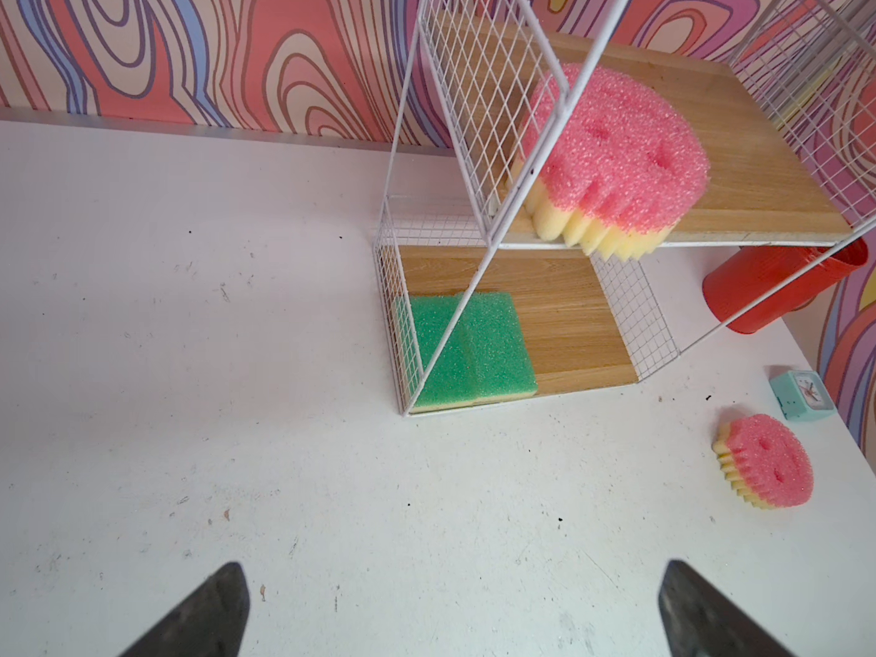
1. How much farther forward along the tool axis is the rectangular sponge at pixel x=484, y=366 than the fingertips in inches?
12.3
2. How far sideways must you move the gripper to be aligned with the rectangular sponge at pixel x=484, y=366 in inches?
1.3 to the right
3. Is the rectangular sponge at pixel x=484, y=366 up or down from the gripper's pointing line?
down
